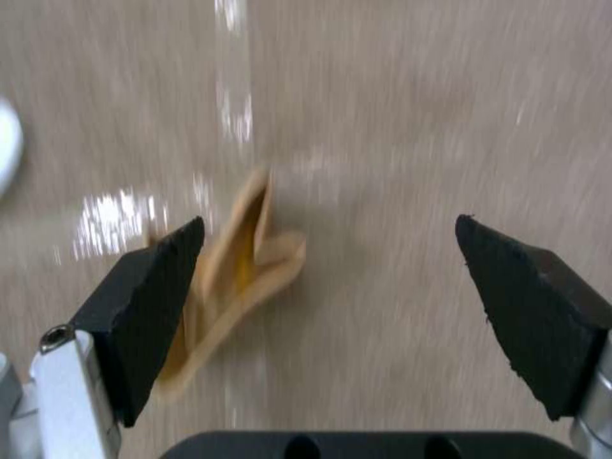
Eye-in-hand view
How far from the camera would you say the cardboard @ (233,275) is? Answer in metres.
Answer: 0.265
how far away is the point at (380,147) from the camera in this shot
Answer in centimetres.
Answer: 32.0
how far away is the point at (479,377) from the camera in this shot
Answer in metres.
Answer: 0.264
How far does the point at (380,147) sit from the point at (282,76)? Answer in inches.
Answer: 5.1
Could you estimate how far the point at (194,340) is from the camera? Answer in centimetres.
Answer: 25.0
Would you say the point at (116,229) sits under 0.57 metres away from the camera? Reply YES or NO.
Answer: YES
